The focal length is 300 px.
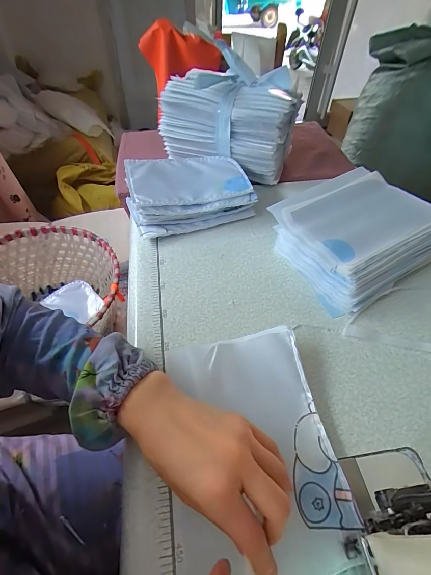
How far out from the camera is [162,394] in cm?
27.1

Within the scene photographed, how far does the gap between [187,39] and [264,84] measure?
550 mm

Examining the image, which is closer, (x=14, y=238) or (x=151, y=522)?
(x=151, y=522)

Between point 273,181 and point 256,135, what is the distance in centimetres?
10.8

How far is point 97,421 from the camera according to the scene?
0.878 ft

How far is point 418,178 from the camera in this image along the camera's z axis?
1.783 meters

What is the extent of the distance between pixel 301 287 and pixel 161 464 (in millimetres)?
306

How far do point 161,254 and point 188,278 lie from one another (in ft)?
0.229

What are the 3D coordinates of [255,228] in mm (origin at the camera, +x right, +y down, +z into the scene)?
(71, -106, 537)

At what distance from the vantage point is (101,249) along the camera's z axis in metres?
0.862

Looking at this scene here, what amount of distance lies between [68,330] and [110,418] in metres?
0.112

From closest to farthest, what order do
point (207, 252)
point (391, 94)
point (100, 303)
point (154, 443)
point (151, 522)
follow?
point (154, 443) → point (151, 522) → point (207, 252) → point (100, 303) → point (391, 94)

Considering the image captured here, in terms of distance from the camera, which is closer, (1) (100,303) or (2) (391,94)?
(1) (100,303)

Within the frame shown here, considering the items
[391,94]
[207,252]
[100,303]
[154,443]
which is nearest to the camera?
[154,443]

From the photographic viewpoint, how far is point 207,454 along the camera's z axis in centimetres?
22.7

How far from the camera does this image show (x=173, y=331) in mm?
401

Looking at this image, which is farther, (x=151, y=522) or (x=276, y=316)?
(x=276, y=316)

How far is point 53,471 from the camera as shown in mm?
438

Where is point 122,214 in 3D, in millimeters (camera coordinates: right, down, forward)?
(-383, -299, 1242)

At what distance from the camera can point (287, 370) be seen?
34.9cm

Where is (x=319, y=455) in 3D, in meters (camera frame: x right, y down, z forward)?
(0.105, 0.168, 0.303)

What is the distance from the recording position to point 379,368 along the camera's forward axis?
0.370 metres

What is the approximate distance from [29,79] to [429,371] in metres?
2.252
